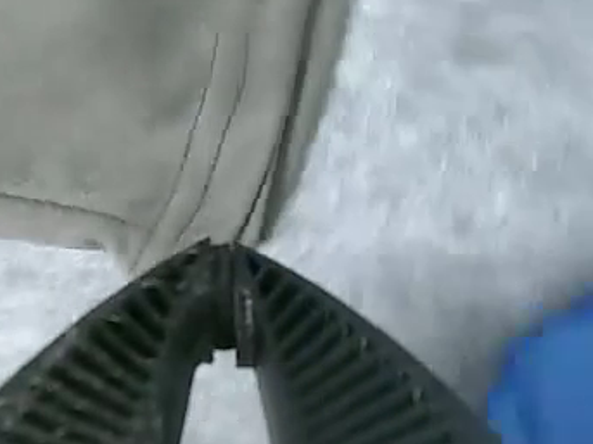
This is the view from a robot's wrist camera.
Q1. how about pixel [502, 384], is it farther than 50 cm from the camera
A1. no

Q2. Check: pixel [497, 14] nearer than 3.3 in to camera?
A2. no

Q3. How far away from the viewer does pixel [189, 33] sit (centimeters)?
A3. 17 cm

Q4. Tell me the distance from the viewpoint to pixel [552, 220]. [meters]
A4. 0.19 m

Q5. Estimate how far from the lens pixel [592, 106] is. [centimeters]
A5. 18 cm

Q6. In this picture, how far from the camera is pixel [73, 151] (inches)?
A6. 7 in

